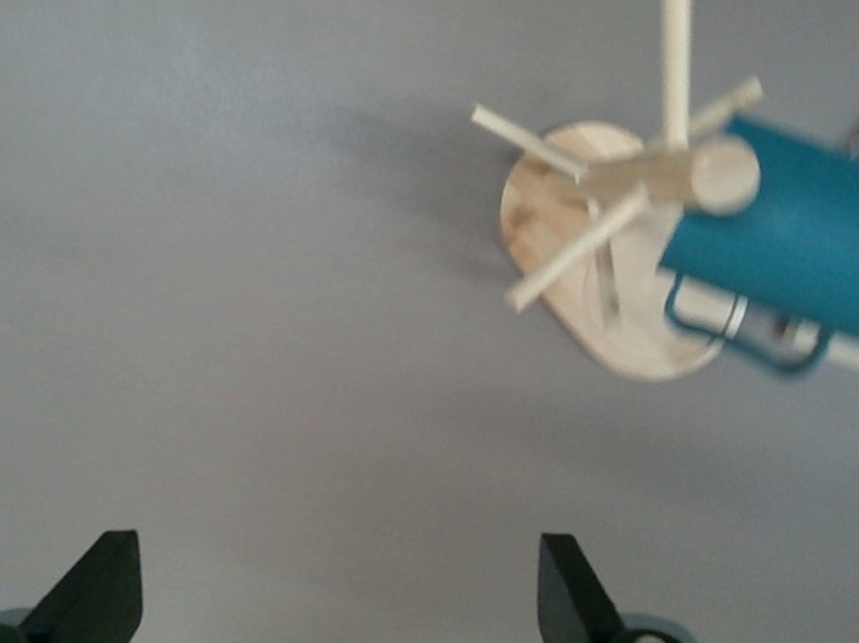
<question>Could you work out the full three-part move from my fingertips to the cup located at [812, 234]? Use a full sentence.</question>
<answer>Relative to the jaws and in their own frame, the cup located at [812, 234] is 18.6 cm right, 8.6 cm up and 11.8 cm forward.</answer>
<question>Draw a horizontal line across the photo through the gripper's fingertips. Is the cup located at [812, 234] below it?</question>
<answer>No.</answer>
